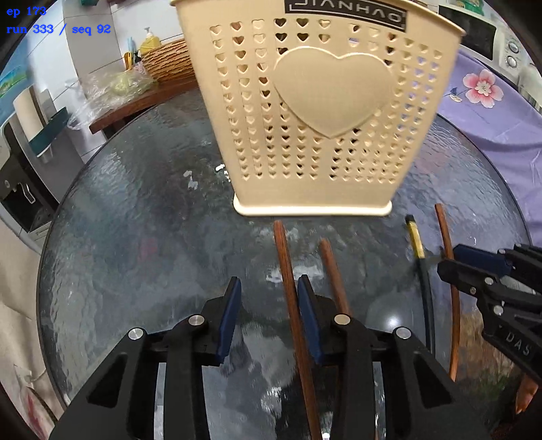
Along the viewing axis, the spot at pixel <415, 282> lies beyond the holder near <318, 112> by 3.3 cm.
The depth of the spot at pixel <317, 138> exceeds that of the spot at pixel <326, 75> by 3.4 cm.
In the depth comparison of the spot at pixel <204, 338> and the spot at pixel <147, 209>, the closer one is the spot at pixel <204, 338>.
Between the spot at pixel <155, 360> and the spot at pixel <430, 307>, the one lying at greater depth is the spot at pixel <430, 307>.
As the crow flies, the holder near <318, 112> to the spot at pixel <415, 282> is 13.3 cm.
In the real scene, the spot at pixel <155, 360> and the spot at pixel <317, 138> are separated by 13.5 cm, point to point.
